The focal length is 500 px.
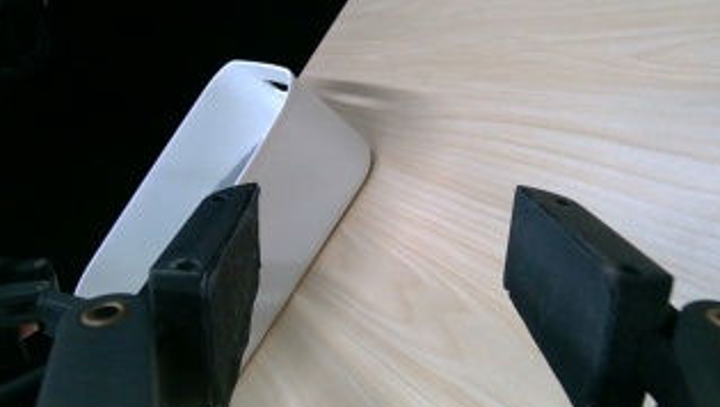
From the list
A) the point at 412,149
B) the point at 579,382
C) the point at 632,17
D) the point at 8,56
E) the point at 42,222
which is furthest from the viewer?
the point at 42,222

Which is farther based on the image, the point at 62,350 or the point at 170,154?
the point at 170,154

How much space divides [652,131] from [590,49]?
0.076m

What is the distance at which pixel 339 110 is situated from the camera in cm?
47.5

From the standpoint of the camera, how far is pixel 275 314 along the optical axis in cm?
37.3

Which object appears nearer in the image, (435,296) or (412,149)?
(435,296)

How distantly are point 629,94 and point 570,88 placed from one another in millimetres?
36

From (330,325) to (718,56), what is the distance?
26.1 cm

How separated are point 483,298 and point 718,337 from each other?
7.95 inches

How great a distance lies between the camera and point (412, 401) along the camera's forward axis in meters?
0.265

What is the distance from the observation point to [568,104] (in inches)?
11.24

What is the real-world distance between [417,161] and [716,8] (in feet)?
0.609

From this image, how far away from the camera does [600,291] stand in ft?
0.246

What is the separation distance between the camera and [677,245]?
0.211 meters

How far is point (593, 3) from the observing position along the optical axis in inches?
12.15

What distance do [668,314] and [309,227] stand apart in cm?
30.1

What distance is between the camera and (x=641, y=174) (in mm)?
236

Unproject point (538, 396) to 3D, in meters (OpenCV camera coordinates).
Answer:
(0.077, 0.083, 0.222)

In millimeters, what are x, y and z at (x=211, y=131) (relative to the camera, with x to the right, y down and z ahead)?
(-148, -72, 485)

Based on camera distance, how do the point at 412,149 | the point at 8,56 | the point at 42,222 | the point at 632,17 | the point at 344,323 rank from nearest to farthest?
the point at 632,17
the point at 344,323
the point at 412,149
the point at 8,56
the point at 42,222

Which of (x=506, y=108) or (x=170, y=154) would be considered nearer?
(x=506, y=108)

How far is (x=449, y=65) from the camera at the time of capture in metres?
0.385

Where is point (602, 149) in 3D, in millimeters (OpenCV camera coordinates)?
(122, -27, 257)
